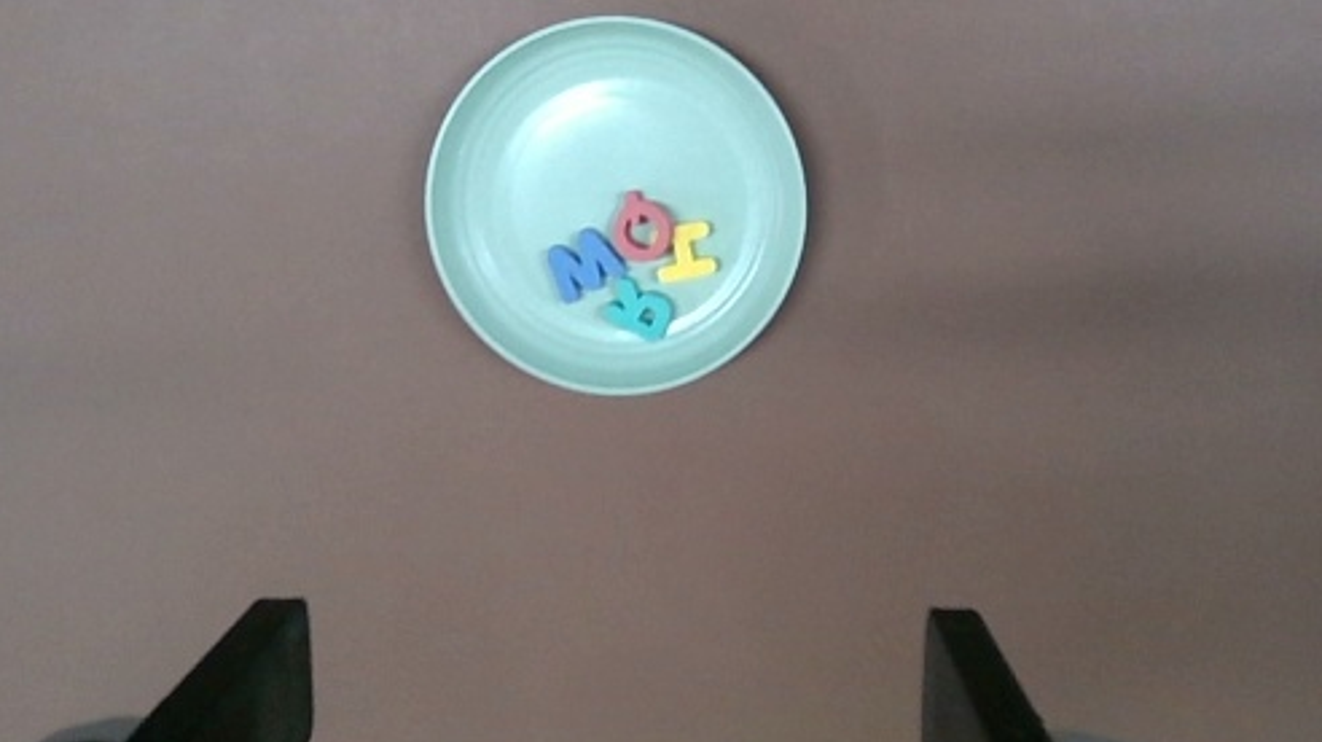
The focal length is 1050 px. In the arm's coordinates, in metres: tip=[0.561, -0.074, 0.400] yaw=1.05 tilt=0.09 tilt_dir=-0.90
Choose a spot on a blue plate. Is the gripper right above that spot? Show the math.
Blue plate: at (589, 114)
Where the gripper would land: (692, 253)
Error right in the picture: about -0.053 m
Error up in the picture: about 0.074 m
Picture right, in the arm's axes = (cos(yaw), sin(yaw)) = (cos(1.05), sin(1.05)) = (0.498, 0.867)
Picture up, in the arm's axes = (-sin(yaw), cos(yaw)) = (-0.867, 0.498)
Move = error right * picture right + error up * picture up = -0.053 * (0.498, 0.867) + 0.074 * (-0.867, 0.498) = (-0.091, -0.009) m
New position = tip + move = (0.561, -0.074) + (-0.091, -0.009) = (0.470, -0.083) m
Distance to move = sqrt((-0.091)^2 + (-0.009)^2) = 0.091 m
Lined up (within 0.02 m)? 0.091 >= 0.02, so no
